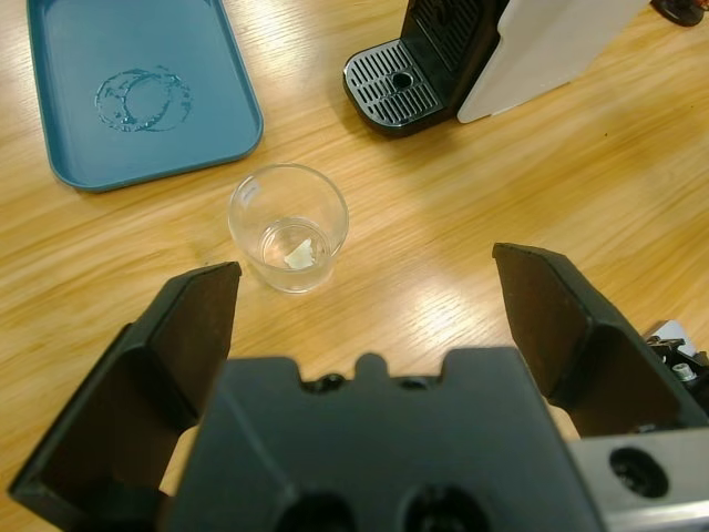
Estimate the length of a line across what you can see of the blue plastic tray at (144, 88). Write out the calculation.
Real size ≈ 17.2 cm
Opposite edges: (40, 99), (243, 64)
Size in pixels = √((243 − 40)² + (99 − 64)²) = 206 px
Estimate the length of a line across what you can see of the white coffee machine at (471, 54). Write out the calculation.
Real size ≈ 27.0 cm
Opposite edges: (344, 81), (629, 21)
Size in pixels = √((629 − 344)² + (81 − 21)²) = 291 px
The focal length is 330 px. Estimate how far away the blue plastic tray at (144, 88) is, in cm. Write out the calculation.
Depth = focal length × real size / size in pixels = 330 × 17.2 / 206 = 27.6 cm
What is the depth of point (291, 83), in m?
0.31
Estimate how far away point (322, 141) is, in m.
0.31
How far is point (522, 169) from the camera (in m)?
0.34
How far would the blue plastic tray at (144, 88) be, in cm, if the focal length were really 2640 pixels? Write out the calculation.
Depth = focal length × real size / size in pixels = 2640 × 17.2 / 206 = 220.4 cm
